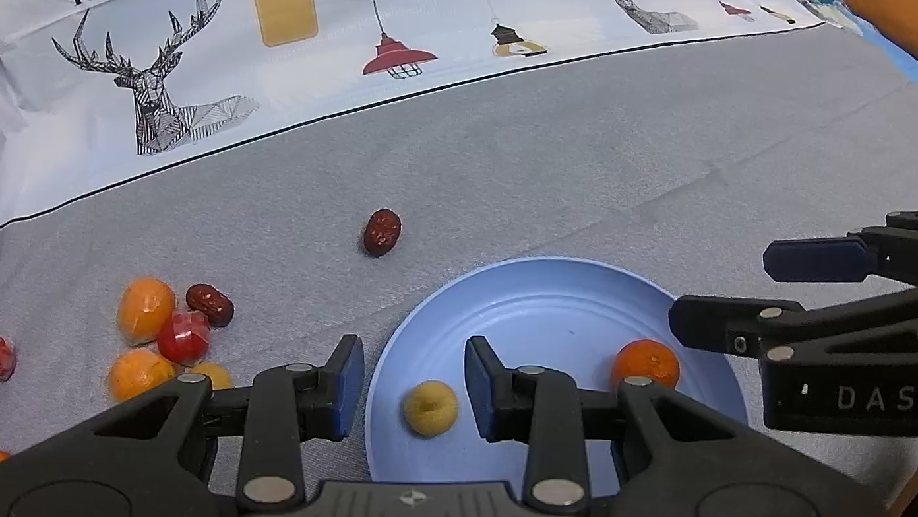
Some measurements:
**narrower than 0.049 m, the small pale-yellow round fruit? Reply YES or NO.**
YES

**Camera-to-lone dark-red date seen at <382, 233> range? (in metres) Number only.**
0.323

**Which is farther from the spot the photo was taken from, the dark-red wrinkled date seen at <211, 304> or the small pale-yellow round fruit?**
dark-red wrinkled date

